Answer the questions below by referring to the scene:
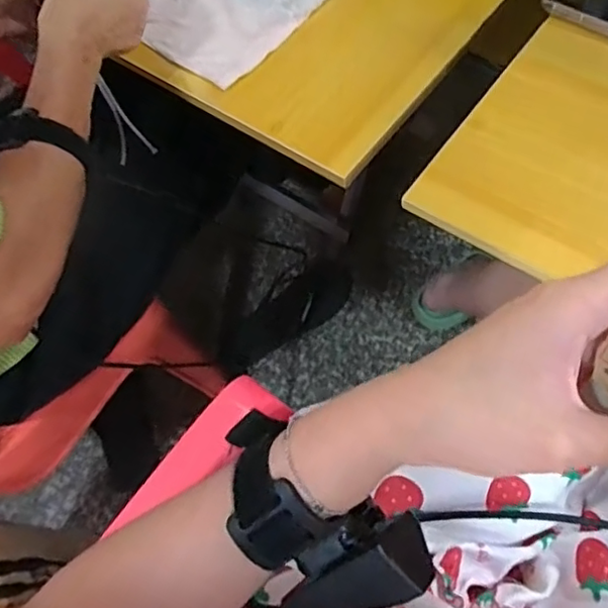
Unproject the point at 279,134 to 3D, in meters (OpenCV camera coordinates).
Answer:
(-0.022, -0.155, 0.540)

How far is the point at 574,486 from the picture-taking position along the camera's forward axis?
16.33 inches

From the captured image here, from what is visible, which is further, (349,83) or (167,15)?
(167,15)

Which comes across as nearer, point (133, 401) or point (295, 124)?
point (295, 124)

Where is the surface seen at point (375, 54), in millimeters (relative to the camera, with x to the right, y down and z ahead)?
(70, -247, 566)

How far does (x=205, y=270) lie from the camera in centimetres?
106.7

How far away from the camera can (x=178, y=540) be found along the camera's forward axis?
29.5cm

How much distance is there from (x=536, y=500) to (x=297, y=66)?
1.414ft

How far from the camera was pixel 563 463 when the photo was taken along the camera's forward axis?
211 millimetres

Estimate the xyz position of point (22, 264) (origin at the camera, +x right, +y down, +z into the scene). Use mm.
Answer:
(-168, -26, 387)

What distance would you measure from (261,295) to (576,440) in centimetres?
86.0

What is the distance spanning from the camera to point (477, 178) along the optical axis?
1.487ft

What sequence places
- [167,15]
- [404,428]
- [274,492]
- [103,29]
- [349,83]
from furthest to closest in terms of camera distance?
[167,15]
[349,83]
[103,29]
[274,492]
[404,428]

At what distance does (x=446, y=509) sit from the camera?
0.402 meters

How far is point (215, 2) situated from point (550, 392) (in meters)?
0.581

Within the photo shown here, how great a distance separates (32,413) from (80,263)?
0.569 ft

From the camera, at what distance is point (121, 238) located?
1.993ft

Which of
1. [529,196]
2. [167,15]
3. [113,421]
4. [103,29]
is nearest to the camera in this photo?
[529,196]

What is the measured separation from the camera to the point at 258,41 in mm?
593

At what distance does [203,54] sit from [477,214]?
337 mm

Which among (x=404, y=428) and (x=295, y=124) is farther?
(x=295, y=124)

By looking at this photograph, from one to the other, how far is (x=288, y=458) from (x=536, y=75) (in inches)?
15.01

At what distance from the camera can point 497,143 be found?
1.504 ft
